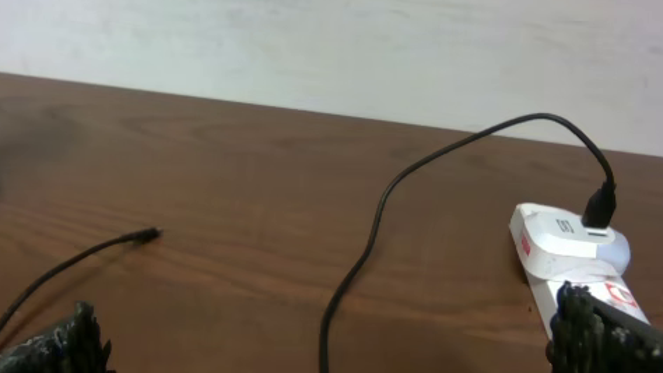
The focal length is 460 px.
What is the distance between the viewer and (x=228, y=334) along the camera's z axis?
298 mm

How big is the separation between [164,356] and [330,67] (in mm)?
418

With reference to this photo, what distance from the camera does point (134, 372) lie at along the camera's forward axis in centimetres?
26.9

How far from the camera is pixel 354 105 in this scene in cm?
61.1

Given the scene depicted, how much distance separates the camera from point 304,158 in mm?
508

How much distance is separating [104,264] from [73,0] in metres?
0.43

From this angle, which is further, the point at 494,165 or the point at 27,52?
the point at 27,52

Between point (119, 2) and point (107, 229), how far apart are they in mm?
356

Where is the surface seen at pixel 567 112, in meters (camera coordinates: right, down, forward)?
(0.299, -0.094, 0.583)

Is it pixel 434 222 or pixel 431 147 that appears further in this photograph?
pixel 431 147

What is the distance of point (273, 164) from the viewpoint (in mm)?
494

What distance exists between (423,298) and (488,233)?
0.11m

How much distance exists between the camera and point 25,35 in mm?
622

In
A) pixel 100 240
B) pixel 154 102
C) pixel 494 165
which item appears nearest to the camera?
pixel 100 240

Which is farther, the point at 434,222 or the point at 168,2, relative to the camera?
the point at 168,2

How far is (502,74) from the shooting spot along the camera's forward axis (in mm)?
568

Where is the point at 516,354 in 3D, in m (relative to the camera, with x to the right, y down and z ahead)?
(0.122, 0.111, 0.303)

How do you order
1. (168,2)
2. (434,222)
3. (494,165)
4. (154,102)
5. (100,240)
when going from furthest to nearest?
1. (154,102)
2. (168,2)
3. (494,165)
4. (434,222)
5. (100,240)

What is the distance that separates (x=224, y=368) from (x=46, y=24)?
577 mm

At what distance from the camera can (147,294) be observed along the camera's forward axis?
322 mm

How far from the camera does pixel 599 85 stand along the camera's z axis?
56.1cm

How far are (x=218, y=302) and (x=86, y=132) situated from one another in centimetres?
32.8

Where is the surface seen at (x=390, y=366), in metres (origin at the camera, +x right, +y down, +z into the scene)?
(0.037, 0.114, 0.288)
